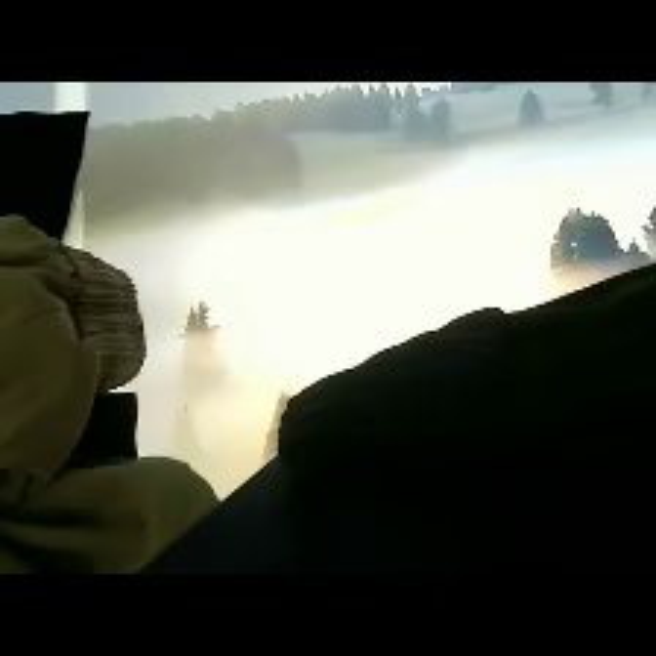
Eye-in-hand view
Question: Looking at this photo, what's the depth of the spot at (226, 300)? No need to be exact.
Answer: ~49 centimeters

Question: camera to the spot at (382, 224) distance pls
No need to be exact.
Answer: ~44 centimeters

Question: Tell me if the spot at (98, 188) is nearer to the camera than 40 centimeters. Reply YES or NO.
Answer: NO

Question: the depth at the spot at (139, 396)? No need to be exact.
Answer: ~51 centimeters

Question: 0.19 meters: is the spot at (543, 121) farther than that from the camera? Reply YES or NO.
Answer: YES

